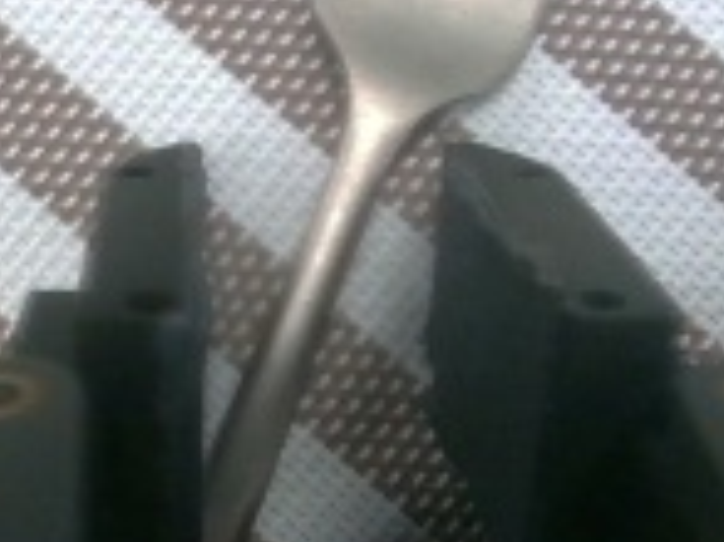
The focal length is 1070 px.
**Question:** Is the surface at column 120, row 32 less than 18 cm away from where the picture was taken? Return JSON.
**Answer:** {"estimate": true}

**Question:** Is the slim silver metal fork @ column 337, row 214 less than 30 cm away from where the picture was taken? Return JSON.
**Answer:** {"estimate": true}

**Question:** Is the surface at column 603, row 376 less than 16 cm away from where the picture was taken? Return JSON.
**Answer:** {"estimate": true}

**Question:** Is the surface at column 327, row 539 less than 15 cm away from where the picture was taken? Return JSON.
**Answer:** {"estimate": true}

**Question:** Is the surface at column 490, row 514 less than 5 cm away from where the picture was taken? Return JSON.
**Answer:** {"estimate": false}

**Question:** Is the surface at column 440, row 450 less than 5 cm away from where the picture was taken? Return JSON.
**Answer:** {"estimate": false}

